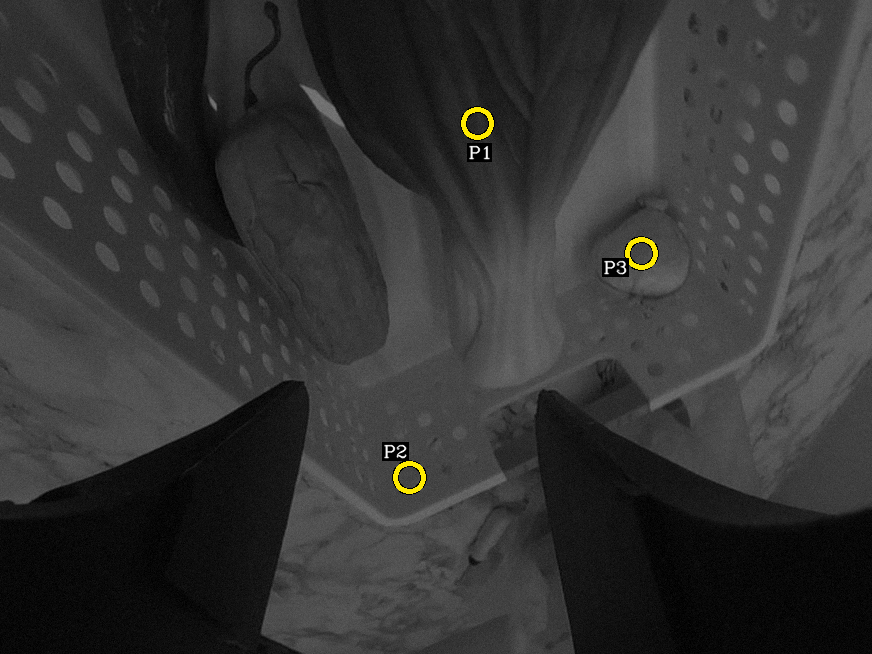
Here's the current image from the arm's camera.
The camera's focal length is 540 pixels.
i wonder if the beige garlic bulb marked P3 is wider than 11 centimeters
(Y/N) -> N.
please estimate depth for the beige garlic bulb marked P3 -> Roughly 25.5 centimeters from the viewpoint.
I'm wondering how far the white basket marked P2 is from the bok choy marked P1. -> About 18.4 centimeters apart.
